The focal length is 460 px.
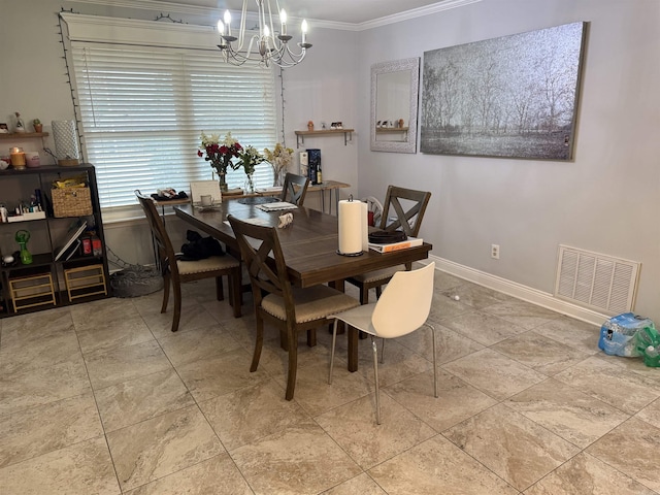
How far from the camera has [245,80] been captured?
14.9 feet

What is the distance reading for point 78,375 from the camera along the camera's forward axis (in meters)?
2.69

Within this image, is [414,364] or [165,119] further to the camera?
[165,119]

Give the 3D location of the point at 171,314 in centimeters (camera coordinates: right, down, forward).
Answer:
(-121, 51, 353)

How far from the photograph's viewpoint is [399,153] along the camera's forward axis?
470 centimetres

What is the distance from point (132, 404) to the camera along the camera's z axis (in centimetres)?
239

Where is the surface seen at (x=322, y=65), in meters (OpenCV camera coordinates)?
(-0.08, -1.92, 4.88)

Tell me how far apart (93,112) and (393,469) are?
3659 millimetres

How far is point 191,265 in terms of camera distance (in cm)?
326

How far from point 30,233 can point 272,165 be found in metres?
2.20

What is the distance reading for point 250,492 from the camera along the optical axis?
1.81 metres

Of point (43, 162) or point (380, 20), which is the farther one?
point (380, 20)

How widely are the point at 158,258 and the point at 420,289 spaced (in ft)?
9.27

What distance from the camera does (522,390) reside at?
247 cm

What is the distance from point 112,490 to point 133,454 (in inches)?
8.2

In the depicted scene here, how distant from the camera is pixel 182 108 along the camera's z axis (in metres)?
4.27

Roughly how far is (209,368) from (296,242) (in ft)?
2.98

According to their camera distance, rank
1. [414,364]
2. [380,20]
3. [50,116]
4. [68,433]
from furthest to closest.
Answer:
1. [380,20]
2. [50,116]
3. [414,364]
4. [68,433]

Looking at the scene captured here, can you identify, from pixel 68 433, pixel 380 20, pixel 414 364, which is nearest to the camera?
pixel 68 433

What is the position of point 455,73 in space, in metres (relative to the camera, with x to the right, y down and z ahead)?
(1.07, -1.48, 3.93)

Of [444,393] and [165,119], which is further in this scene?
[165,119]

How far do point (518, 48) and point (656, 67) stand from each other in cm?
96

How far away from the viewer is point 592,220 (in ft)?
10.3
